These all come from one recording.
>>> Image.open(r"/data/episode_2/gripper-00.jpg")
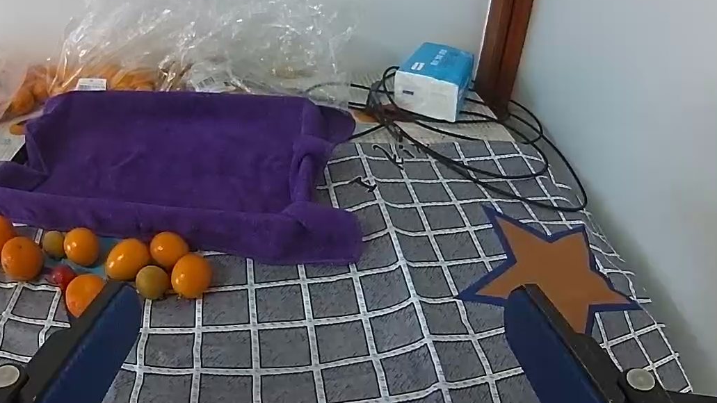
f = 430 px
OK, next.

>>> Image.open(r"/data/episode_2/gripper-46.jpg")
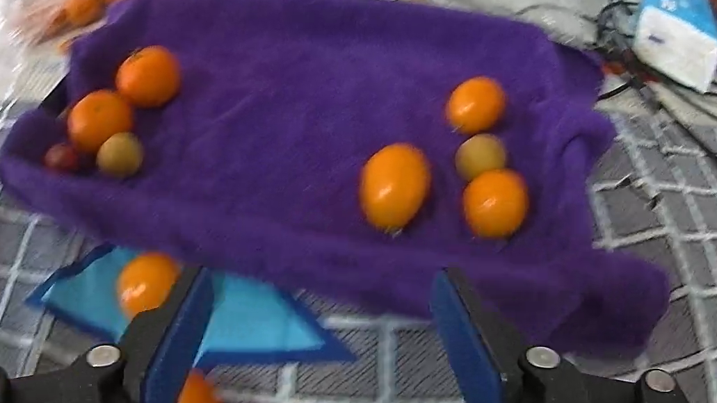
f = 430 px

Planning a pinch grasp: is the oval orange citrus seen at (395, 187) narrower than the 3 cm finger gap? no
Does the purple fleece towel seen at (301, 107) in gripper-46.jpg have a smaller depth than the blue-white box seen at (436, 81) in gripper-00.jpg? yes
